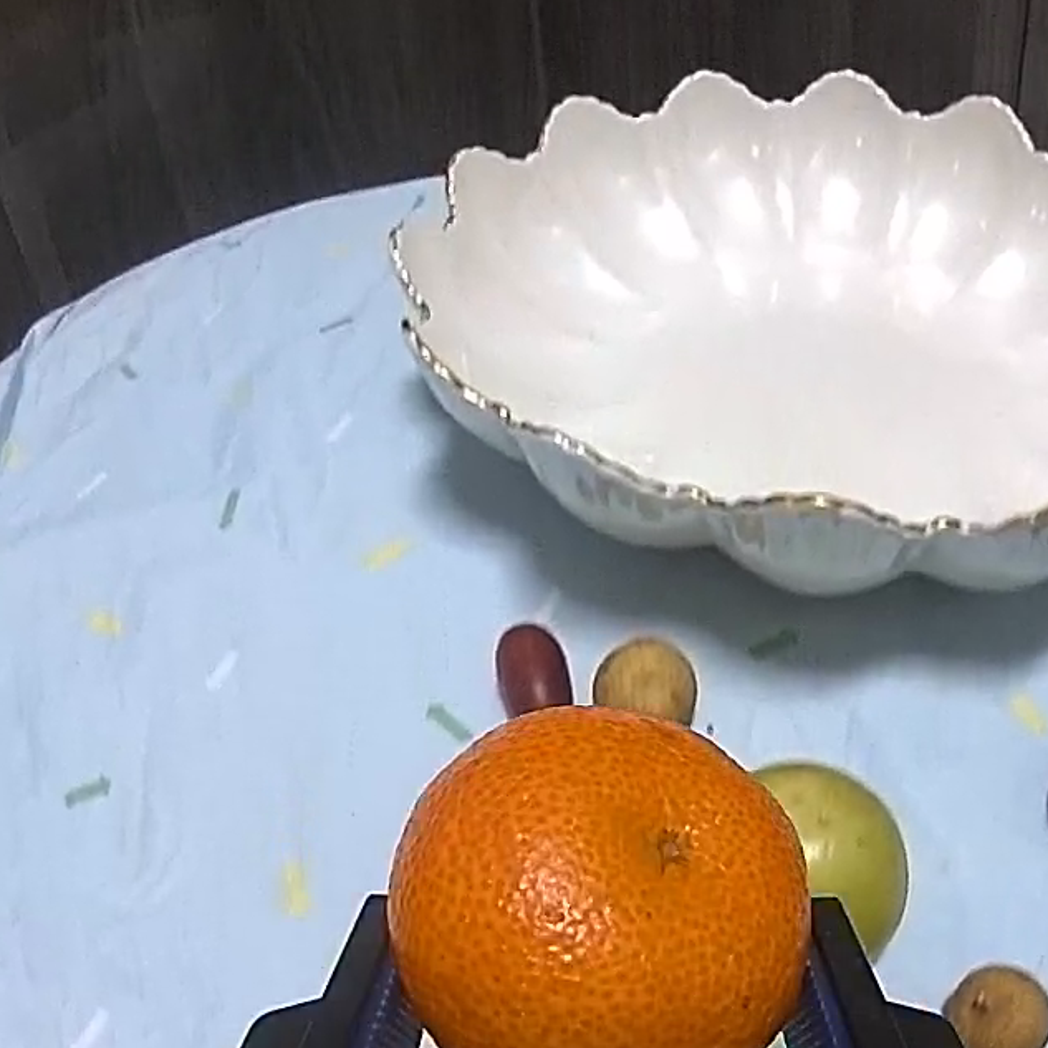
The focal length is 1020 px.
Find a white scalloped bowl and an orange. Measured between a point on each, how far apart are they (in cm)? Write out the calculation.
White scalloped bowl: pixel (838, 341), depth ≈ 35.6 cm
Orange: pixel (598, 894), depth ≈ 9.1 cm
Gap across the image ≈ 16.6 cm
Depth gap = 35.6 - 9.1 = 26.5 cm
Total distance = √(gap across the image² + depth gap²) = √(16.6² + 26.5²) = 31.3 cm
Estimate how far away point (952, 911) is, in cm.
22.0
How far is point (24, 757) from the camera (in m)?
0.257
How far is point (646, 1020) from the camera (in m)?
0.087
